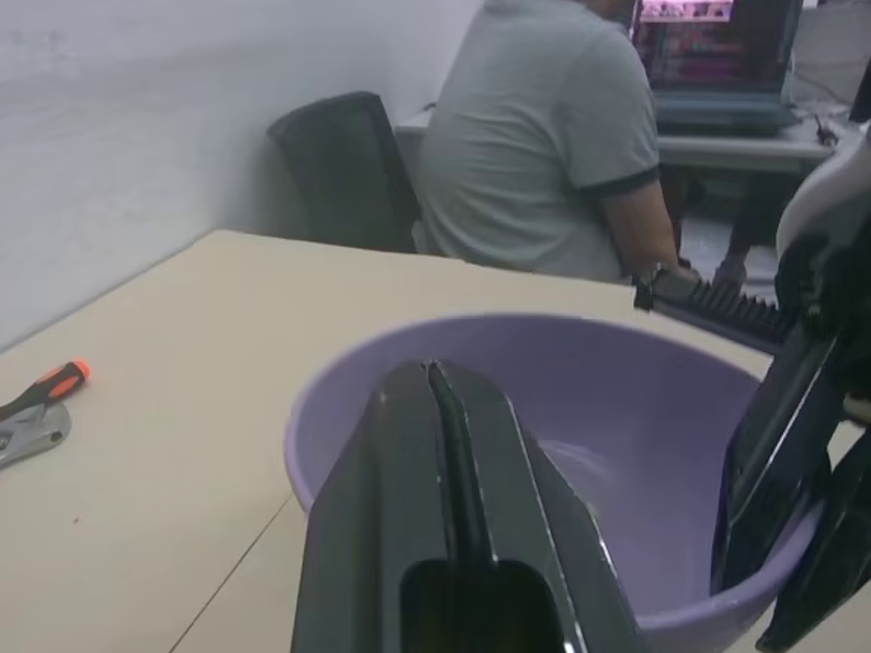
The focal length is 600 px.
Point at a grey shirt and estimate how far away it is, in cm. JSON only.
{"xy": [539, 130], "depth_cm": 84.4}
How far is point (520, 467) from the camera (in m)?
0.067
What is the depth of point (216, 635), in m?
0.307
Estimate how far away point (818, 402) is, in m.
0.127
